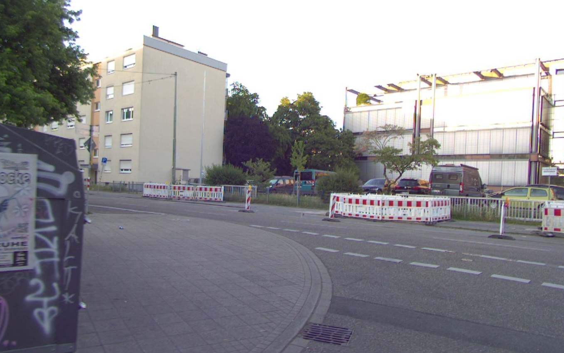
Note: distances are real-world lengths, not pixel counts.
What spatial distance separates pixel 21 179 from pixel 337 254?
6.26 metres

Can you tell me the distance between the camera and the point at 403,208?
19.9 meters

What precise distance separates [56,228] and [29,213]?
0.70 ft

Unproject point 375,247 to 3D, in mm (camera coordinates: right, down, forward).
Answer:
(2024, 1495, 9235)

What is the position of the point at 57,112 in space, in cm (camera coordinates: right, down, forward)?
(-1136, -310, 1971)

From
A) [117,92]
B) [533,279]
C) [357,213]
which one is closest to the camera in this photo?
[533,279]

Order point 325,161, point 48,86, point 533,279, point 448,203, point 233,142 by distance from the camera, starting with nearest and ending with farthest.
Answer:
point 533,279
point 48,86
point 448,203
point 233,142
point 325,161

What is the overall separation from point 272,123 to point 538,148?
1359 inches

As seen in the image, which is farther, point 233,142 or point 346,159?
point 346,159

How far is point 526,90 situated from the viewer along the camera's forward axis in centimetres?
5327

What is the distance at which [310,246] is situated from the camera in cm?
898

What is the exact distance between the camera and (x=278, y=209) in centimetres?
2272

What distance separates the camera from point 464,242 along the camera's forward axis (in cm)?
1087

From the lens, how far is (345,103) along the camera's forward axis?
226 ft

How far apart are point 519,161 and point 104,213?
5336cm

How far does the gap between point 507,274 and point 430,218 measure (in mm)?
12648

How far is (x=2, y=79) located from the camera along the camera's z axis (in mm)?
14732

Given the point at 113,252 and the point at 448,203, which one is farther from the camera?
the point at 448,203

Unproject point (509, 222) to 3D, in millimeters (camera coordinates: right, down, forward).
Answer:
(9926, 1952, 19142)

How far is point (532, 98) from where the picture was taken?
175ft

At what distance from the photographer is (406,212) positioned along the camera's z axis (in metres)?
19.6

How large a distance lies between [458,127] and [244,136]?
2901cm
